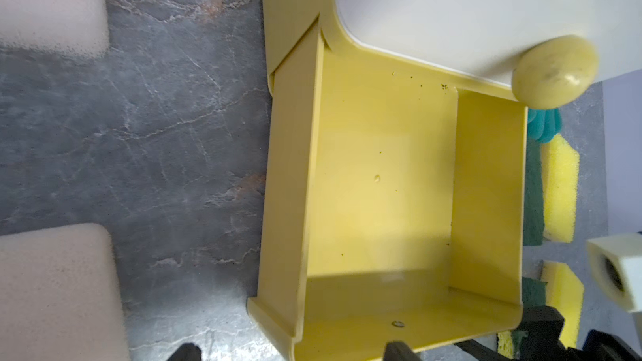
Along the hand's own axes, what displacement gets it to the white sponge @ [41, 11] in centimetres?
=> Left 11.0 cm, up 10.8 cm, forward 8.1 cm
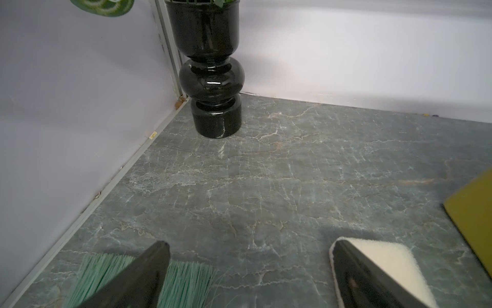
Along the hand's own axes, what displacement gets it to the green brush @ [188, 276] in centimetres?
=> Left 5.8 cm, down 9.4 cm, forward 3.8 cm
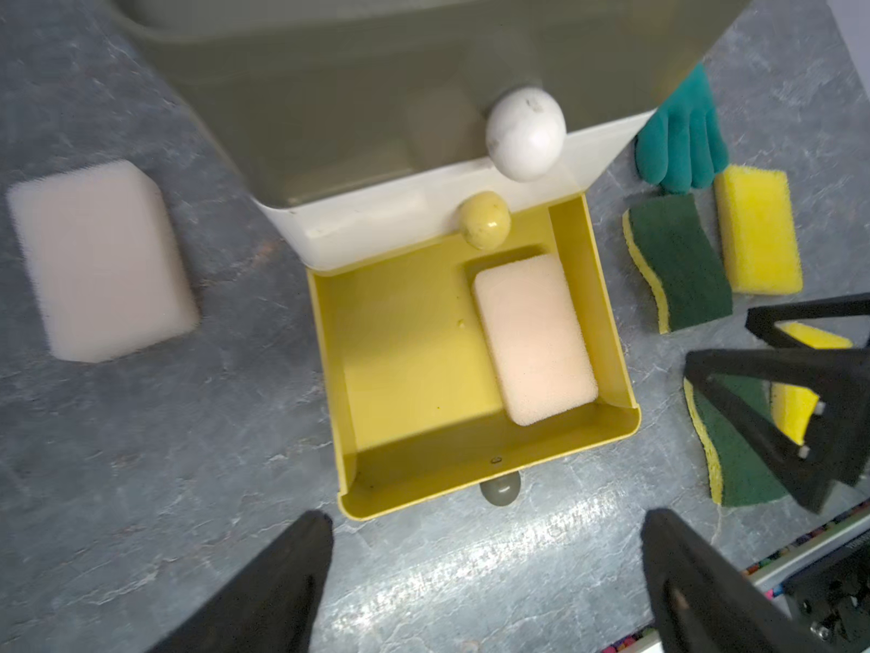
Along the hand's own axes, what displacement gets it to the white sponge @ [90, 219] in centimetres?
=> Left 24.6 cm, up 3.8 cm, forward 17.2 cm
